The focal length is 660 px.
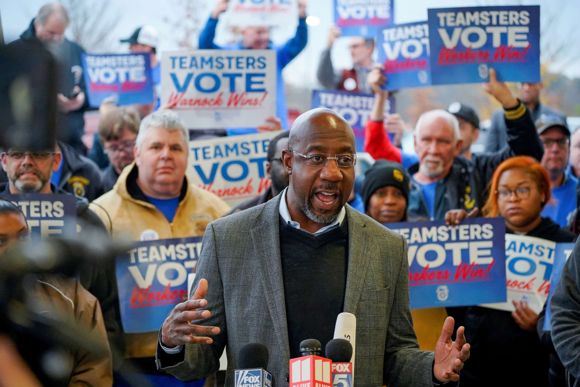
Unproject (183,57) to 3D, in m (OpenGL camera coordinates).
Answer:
(-0.78, 0.99, -4.84)

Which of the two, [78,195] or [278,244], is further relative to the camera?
[78,195]

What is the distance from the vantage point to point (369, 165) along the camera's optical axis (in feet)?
17.5

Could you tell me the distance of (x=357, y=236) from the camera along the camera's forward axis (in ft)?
8.18

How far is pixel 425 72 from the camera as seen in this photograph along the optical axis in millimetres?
4934

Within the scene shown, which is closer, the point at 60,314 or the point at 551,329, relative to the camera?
the point at 60,314

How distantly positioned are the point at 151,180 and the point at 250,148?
2.62 ft

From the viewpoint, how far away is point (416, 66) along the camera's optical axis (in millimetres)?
4953

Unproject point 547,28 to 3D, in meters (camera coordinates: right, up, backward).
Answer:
(2.32, 1.48, -5.96)

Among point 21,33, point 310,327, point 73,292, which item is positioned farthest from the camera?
point 310,327

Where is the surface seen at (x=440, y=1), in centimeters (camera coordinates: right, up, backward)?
(131, 168, -579)

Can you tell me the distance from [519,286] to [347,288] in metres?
2.48

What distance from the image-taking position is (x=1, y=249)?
46.3 inches

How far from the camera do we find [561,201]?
491 centimetres

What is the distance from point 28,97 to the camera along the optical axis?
85cm

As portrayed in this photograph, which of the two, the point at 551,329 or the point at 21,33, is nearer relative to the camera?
the point at 21,33

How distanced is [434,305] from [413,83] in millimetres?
1670

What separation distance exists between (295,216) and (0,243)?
1.22 m

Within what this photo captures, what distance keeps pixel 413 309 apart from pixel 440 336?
225 centimetres

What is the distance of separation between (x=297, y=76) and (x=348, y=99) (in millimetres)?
1044

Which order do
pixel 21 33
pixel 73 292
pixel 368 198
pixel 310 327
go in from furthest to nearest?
pixel 368 198 → pixel 310 327 → pixel 73 292 → pixel 21 33

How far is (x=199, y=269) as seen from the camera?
2.50m

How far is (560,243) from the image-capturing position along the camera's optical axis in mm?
4359
